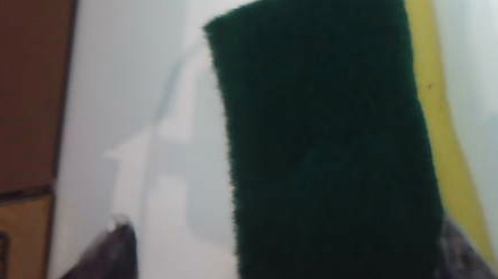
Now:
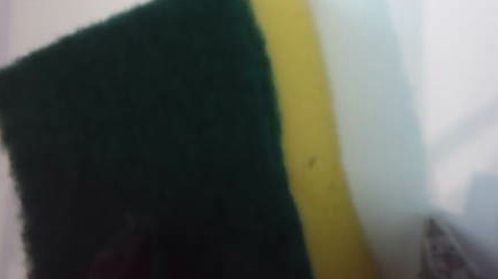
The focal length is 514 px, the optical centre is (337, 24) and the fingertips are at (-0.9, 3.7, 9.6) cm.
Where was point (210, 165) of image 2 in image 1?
[364, 77]
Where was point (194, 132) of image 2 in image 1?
[354, 58]
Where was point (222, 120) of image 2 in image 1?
[374, 50]
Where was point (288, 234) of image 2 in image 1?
[417, 124]
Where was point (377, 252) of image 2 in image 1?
[468, 160]
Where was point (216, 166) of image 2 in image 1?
[368, 78]
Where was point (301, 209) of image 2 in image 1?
[424, 112]
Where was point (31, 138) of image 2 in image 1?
[235, 63]
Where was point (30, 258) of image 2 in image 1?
[231, 141]
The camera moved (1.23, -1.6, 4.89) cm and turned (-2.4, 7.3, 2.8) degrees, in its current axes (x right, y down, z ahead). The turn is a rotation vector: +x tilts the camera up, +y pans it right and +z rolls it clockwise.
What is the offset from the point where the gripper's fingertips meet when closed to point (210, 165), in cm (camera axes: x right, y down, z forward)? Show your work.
Match in image 1: (364, 77)
Lens distortion: small
With the camera's turn undone = (364, 77) rotated by (2.4, -7.3, -2.8) degrees = (300, 56)
Parallax in y = 56 - 165 = -109 px
Pixels from centre = 56 - 24 = 32 px
Depth = (focal length * move down - pixels from centre * move ahead) / parallax = (514 * (-1.6) - 32 * 4.89) / (-109) = (-822.4 - 156.48) / (-109) = -978.88 / (-109) = 9.0 cm
Right of the camera = (x - centre x) * depth / focal length = (210 - 337) * 9.0 / 514 = -2.2 cm
Down from the camera = (y - centre y) * depth / focal length = (165 - 24) * 9.0 / 514 = 2.5 cm
From the fingertips = (right, down, depth) - fingertips = (-2.2, 2.5, 9.0) - (-0.9, 3.7, 9.6) = (-1.3, -1.2, -0.6) cm
Would the fingertips close on that exact spot? maybe
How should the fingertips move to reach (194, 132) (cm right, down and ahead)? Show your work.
Match in image 1: (354, 58)
Lens distortion: small
With the camera's turn undone = (354, 58) rotated by (2.4, -7.3, -2.8) degrees = (290, 37)
Parallax in x = 290 - 194 = 96 px
Pixels from centre = 290 - 337 = -47 px
Depth = (focal length * move right - pixels from centre * move ahead) / parallax = (514 * 1.23 - (-47) * 4.89) / 96 = (632.22 - (-229.83)) / 96 = 862.05 / 96 = 9.0 cm
Right of the camera = (x - centre x) * depth / focal length = (194 - 337) * 9.0 / 514 = -2.5 cm
Down from the camera = (y - centre y) * depth / focal length = (132 - 24) * 9.0 / 514 = 1.9 cm
From the fingertips = (right, down, depth) - fingertips = (-2.5, 1.9, 9.0) - (-0.9, 3.7, 9.6) = (-1.6, -1.8, -0.6) cm
Would the fingertips close on that exact spot? no
